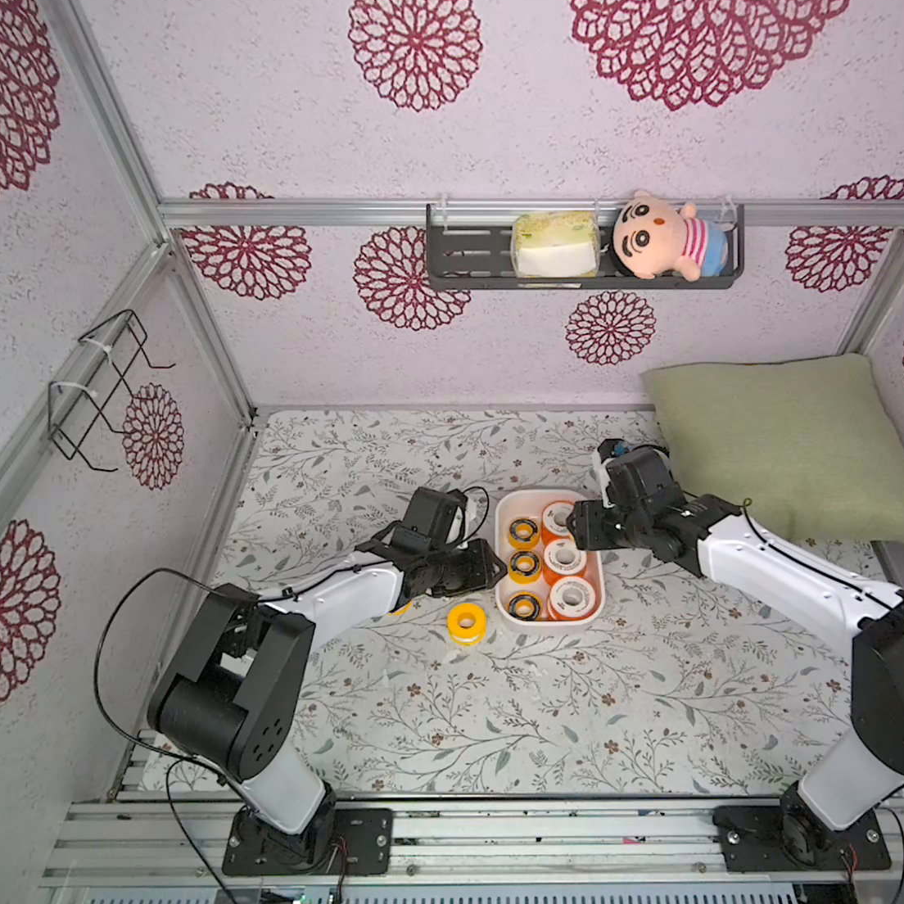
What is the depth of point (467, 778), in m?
0.81
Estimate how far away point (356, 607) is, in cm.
59.8
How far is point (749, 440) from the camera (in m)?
1.02
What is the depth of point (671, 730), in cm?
84.7
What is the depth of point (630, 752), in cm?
82.8
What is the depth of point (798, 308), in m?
1.13
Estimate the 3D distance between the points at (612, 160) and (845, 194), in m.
0.38
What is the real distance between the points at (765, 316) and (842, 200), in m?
0.23
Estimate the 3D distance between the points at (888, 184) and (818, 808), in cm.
89.9
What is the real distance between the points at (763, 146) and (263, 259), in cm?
81.0
